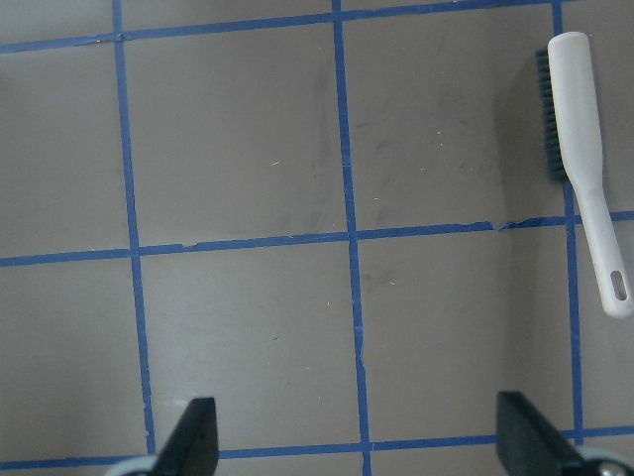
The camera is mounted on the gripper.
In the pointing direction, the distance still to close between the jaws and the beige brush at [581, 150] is 300 millimeters.
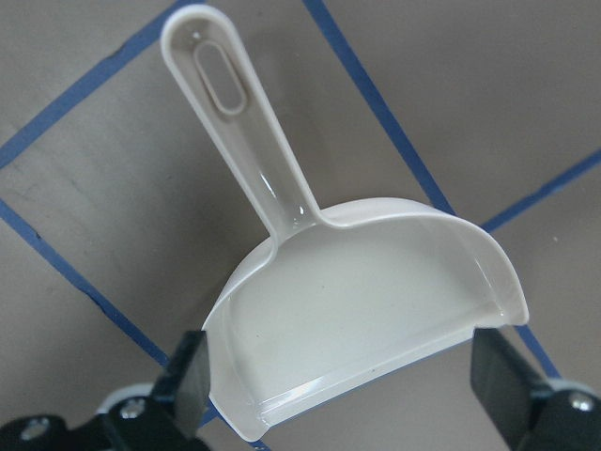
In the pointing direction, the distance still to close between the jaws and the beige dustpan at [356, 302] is 163 millimeters.
